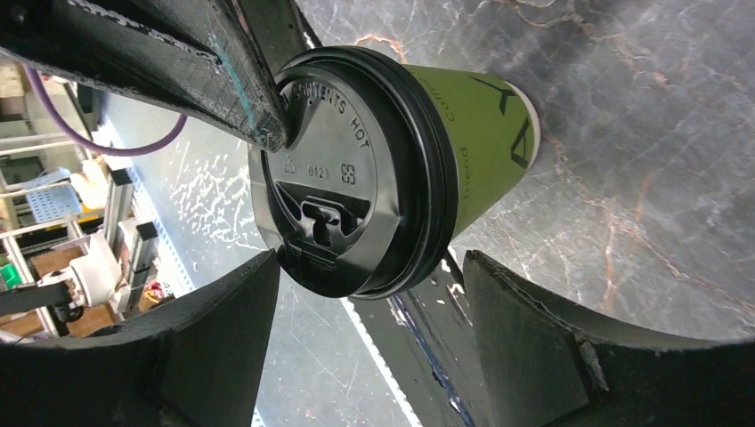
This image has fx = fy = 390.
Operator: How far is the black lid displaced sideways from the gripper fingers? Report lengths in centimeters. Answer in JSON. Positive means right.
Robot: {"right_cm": -1.0}
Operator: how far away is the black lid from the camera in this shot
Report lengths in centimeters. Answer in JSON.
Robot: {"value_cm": 12.1}
